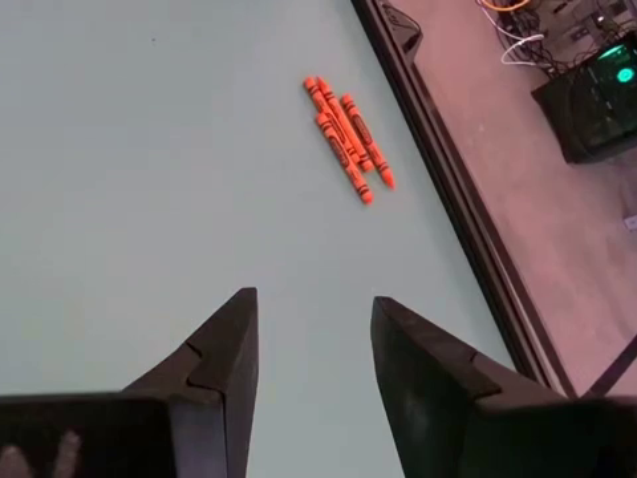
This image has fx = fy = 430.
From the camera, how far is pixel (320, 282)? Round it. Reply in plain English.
In camera coordinates, pixel (320, 282) has a depth of 31 cm.

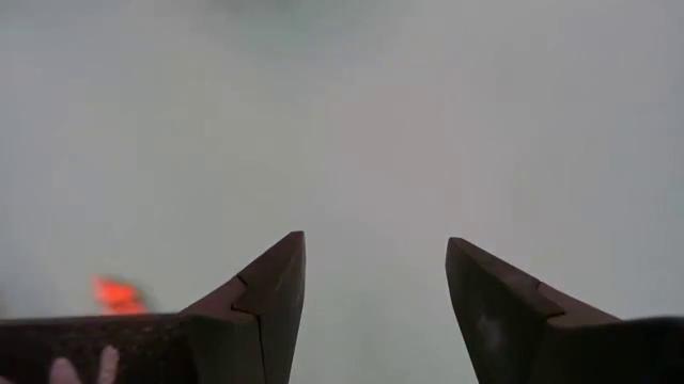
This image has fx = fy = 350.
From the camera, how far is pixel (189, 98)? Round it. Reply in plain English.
In camera coordinates, pixel (189, 98) has a depth of 23 cm.

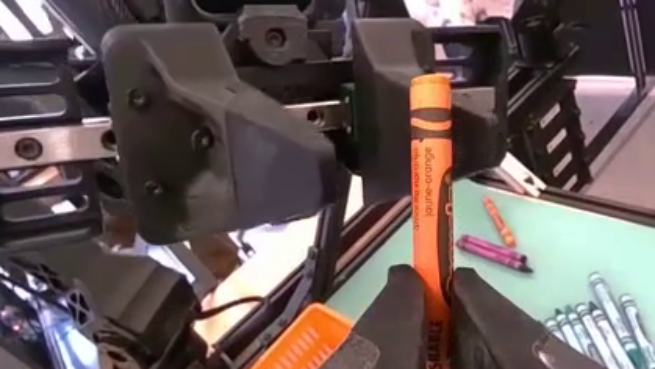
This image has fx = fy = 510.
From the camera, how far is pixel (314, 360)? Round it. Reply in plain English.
In camera coordinates, pixel (314, 360) has a depth of 46 cm.

